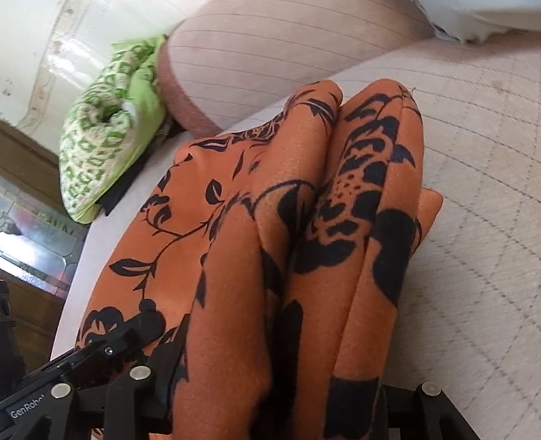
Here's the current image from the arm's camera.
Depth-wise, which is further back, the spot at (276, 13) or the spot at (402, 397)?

the spot at (276, 13)

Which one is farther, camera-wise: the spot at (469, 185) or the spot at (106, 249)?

the spot at (106, 249)

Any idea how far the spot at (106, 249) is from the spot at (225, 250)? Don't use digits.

six hundred fourteen millimetres

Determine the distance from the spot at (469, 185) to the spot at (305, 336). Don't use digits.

one hundred seventy-two millimetres

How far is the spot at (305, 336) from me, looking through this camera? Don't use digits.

sixty-one millimetres

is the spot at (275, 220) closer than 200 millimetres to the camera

yes

